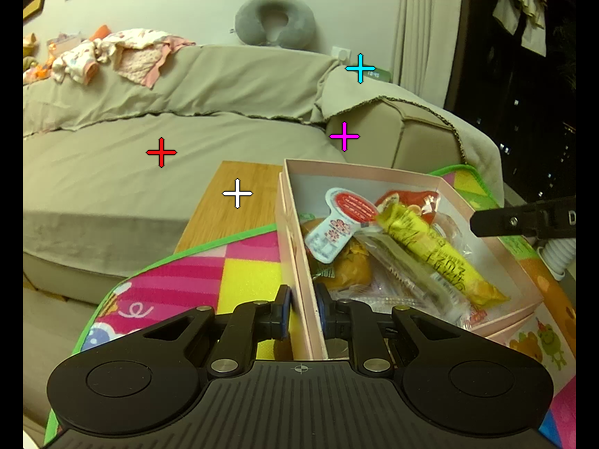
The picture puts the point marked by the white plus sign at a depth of 29.7 centimetres.
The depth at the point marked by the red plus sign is 49.7 centimetres.
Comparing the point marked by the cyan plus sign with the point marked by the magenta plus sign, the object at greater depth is the point marked by the cyan plus sign.
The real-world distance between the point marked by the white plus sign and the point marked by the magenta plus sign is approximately 41.7 centimetres.
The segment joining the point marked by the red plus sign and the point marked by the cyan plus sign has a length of 74.4 centimetres.
